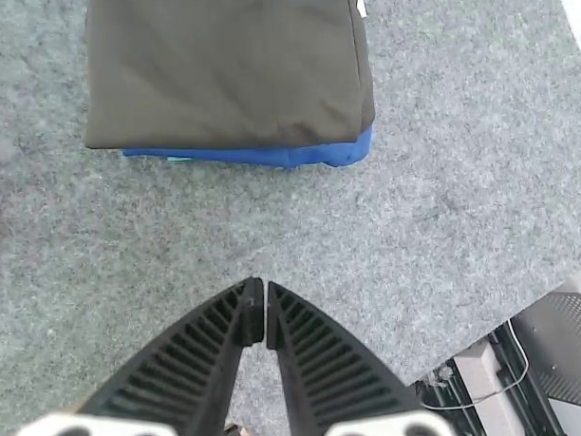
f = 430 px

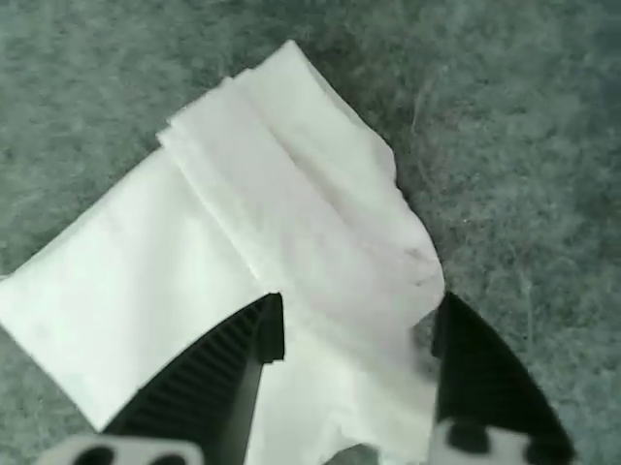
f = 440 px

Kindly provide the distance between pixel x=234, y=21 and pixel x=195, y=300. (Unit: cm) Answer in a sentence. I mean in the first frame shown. The distance from pixel x=234, y=21 to pixel x=195, y=300 is 16.1 centimeters.
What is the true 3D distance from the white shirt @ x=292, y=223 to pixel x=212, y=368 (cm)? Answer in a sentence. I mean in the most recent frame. The distance of the white shirt @ x=292, y=223 from pixel x=212, y=368 is about 8.2 centimeters.
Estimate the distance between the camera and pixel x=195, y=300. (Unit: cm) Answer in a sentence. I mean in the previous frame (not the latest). Pixel x=195, y=300 has a depth from the camera of 26.1 centimeters.
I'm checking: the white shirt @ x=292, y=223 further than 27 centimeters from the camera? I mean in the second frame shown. No
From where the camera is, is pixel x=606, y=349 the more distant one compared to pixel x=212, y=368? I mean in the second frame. Yes
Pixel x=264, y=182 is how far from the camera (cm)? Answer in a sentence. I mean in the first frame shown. Pixel x=264, y=182 is at a depth of 28.3 centimeters.
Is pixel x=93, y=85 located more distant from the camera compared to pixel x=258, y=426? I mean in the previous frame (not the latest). No
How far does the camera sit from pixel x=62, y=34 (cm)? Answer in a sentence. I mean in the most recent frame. The photo places pixel x=62, y=34 at a depth of 17.4 centimeters.
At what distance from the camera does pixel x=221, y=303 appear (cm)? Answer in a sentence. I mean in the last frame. Pixel x=221, y=303 sits 18.8 centimeters from the camera.
